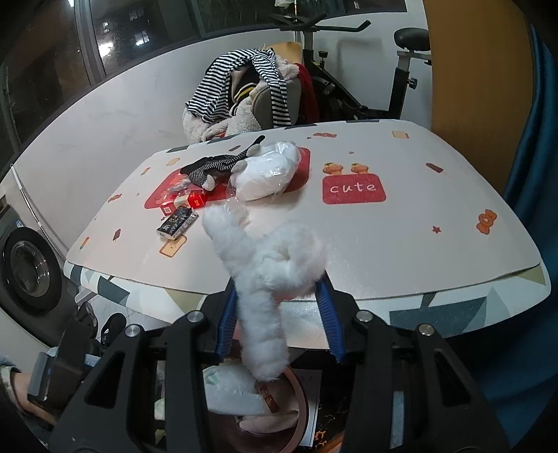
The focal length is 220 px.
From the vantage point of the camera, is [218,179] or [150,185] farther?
[150,185]

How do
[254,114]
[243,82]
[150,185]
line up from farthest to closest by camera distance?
[243,82] > [254,114] > [150,185]

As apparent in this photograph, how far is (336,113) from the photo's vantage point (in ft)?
3.514

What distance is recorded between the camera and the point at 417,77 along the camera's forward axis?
753 millimetres

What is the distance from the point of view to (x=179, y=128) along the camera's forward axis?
3.583 feet

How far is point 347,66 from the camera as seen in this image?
1.066 m

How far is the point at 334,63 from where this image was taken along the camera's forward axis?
1117 millimetres

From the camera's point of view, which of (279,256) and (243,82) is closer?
(279,256)

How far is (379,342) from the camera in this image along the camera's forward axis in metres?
0.061

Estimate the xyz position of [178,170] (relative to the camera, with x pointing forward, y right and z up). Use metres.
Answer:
(0.532, -0.277, 0.145)

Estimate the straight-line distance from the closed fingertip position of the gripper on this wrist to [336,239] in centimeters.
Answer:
13.6

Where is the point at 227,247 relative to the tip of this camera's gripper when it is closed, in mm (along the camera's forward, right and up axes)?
(-13, -30, 23)

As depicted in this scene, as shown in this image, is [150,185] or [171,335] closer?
[171,335]

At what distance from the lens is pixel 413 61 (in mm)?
711

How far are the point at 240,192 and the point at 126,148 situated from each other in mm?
1099

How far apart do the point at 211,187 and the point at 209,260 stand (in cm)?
13.4

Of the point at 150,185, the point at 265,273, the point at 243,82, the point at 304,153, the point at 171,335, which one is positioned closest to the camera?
the point at 171,335

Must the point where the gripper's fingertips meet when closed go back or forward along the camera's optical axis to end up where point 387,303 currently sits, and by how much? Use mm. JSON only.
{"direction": "forward", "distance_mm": 46}

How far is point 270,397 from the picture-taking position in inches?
14.53

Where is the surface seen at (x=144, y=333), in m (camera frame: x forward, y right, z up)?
(0.062, -0.051, -0.042)

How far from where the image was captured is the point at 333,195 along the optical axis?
307 mm

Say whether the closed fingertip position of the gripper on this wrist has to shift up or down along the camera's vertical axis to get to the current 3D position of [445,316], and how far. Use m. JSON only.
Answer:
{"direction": "down", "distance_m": 0.052}

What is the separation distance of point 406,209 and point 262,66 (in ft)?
2.759

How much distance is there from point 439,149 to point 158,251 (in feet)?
1.923

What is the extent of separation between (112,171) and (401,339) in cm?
139.3

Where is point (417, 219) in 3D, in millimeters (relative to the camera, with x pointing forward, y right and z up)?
(237, 179, 5)

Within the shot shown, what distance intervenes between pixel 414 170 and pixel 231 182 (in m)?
0.316
